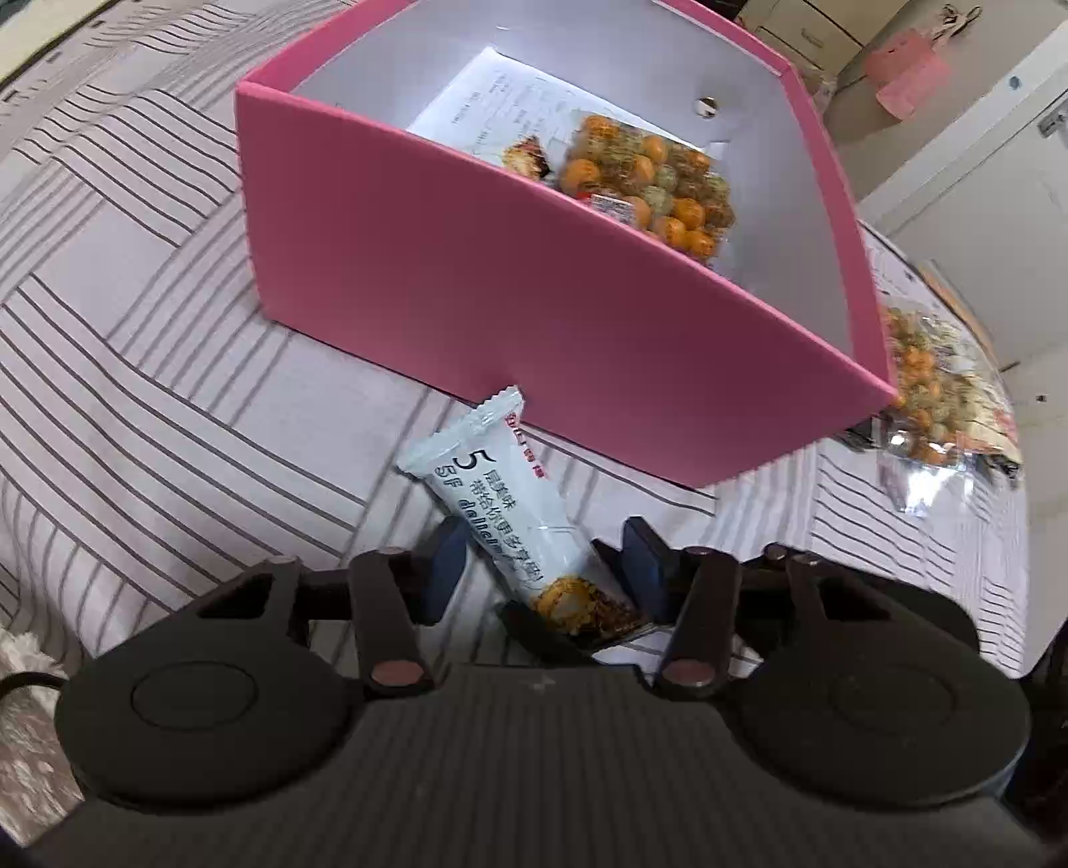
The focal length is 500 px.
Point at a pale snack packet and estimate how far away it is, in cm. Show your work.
Position in the image: (480, 465)
Edges: (455, 423), (581, 633)
Size in pixels = sqrt((581 - 455)^2 + (633 - 423)^2) = 245 px
Physical size ≈ 7.4 cm
Distance = focal length * physical size / size in pixels = 500 * 7.4 / 245 = 15.1 cm
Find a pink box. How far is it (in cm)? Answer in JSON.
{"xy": [394, 248], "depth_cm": 11.7}
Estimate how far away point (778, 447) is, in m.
0.156
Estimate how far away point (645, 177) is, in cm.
20.6
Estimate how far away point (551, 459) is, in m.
0.188
